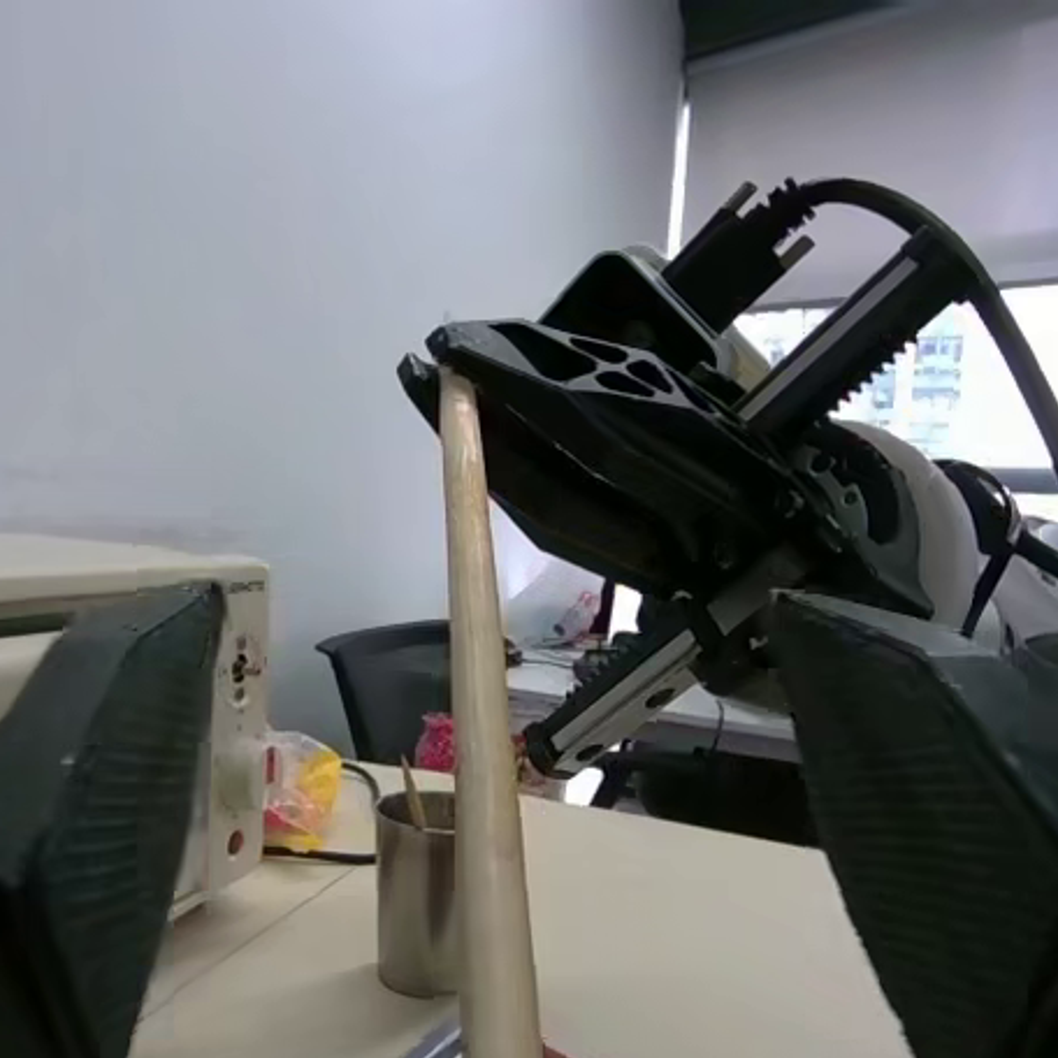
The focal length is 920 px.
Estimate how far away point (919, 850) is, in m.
0.07
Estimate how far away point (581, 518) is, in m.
0.17
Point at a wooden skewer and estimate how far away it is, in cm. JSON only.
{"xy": [497, 973], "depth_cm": 8.1}
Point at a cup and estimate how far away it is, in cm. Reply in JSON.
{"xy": [416, 859], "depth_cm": 46.5}
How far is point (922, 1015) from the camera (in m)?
0.08
